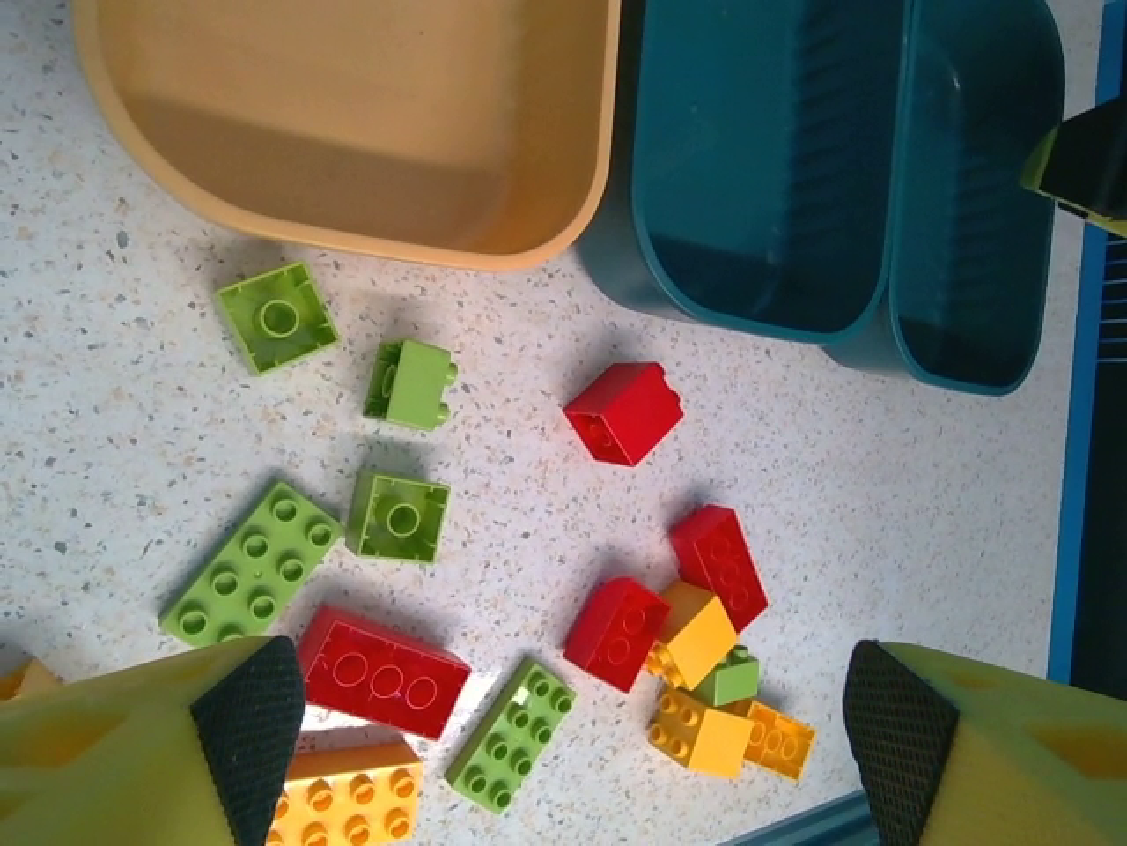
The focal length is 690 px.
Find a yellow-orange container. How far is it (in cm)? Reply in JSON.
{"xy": [416, 131], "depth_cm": 27.9}
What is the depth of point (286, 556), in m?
0.25
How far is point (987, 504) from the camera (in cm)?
53.7
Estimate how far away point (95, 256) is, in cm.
22.7
